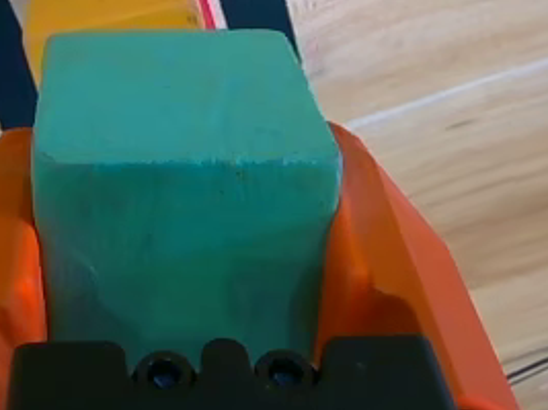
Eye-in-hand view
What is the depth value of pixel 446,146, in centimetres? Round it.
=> 30
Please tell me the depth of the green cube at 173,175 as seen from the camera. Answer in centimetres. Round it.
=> 11
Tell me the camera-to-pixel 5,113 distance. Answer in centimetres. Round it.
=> 26
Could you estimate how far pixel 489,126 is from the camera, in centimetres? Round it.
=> 30
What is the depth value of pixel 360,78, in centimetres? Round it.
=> 28
